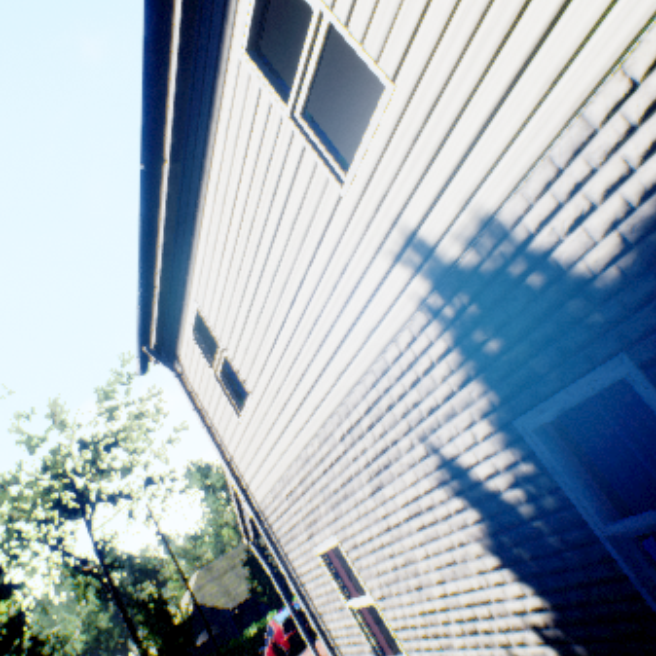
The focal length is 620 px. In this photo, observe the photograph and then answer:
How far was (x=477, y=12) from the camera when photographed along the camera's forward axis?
9.92 ft

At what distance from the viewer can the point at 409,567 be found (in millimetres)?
6126

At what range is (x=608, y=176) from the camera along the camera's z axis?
9.35 ft

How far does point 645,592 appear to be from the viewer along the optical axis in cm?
371

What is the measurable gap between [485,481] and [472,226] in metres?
1.91

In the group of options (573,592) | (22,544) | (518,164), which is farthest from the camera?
(22,544)

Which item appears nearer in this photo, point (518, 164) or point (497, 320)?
point (518, 164)

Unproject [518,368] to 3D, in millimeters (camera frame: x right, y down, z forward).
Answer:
(1115, 232, 3812)

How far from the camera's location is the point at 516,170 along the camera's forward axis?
3.23m

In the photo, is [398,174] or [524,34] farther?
[398,174]

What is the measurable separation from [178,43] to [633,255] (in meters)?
4.28

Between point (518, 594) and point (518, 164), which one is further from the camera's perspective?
point (518, 594)

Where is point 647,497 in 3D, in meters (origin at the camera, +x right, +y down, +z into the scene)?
(1.86, 0.99, 3.89)

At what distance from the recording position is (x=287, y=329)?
20.6 feet

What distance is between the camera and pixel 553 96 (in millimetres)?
2895

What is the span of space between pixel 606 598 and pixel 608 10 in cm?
331

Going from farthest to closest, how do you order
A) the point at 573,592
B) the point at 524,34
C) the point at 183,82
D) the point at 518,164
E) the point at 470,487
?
the point at 183,82, the point at 470,487, the point at 573,592, the point at 518,164, the point at 524,34

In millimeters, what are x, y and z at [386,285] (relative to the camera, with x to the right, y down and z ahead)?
(410, -321, 4561)

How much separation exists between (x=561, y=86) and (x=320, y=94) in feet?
15.8

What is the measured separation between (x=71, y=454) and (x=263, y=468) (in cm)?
3837

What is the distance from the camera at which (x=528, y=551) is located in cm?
447

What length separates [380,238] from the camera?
4.39 meters

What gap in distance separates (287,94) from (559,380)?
292 cm
